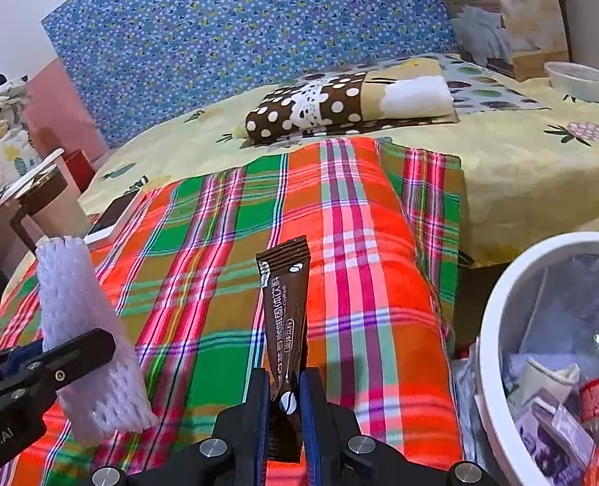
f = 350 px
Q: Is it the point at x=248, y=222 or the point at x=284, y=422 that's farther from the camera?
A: point at x=248, y=222
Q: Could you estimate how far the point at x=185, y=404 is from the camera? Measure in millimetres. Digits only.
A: 200
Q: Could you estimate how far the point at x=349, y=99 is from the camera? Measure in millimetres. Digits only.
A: 701
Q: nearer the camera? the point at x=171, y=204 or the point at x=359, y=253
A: point at x=359, y=253
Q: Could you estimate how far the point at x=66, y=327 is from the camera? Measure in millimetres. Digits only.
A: 142
